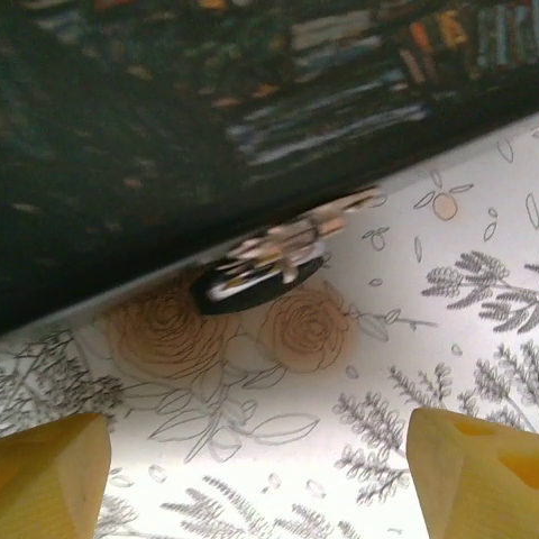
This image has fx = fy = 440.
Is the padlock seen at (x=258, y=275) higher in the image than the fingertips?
Yes.
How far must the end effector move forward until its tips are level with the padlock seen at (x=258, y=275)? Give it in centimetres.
0.6 cm along the approach axis.
